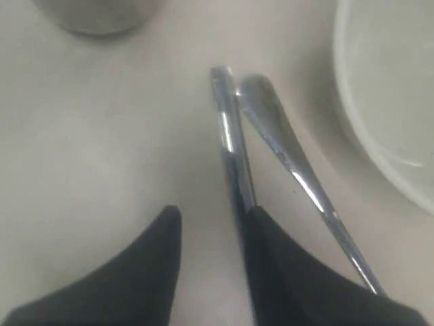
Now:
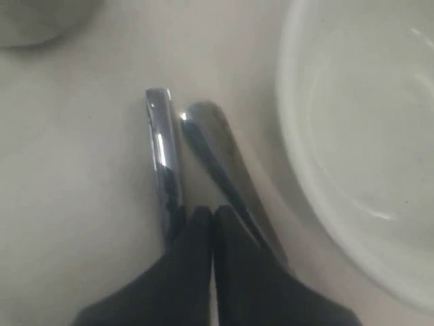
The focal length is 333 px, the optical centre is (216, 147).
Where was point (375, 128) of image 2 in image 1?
[402, 94]
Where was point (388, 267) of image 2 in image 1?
[419, 193]
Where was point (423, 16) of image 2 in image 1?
out of view
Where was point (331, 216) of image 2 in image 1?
[376, 154]
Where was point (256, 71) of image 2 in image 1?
[299, 50]
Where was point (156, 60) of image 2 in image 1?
[216, 43]
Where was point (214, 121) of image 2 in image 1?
[265, 93]
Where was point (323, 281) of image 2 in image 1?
[360, 223]
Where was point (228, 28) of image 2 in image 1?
[275, 14]
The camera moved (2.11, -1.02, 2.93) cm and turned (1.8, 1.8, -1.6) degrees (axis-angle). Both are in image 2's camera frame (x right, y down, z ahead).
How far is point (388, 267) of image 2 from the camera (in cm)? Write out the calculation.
Same point in image 1: (419, 193)
Lens distortion: small
Corrected for the turn = (419, 193) rotated by (-1.8, -1.8, 1.6) degrees = (404, 208)
Shift in y = 208 - 267 = -59 px
Pixels from centre = 208 - 147 = 61 px
Depth = (focal length * move down - pixels from centre * move ahead) / shift = (333 * (-1.02) - 61 * 2.93) / (-59) = (-339.66 - 178.73) / (-59) = -518.39 / (-59) = 8.8 cm
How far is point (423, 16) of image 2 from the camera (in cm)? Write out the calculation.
Same point in image 1: out of view, so can't triangulate
Estimated depth ≈ 13.3 cm
